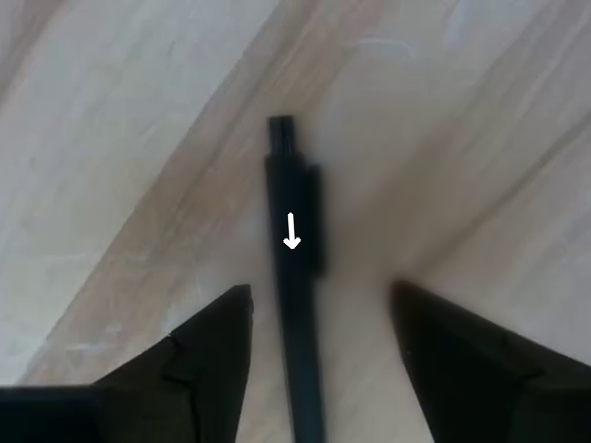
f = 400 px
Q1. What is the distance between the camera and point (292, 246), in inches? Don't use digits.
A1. Four inches.

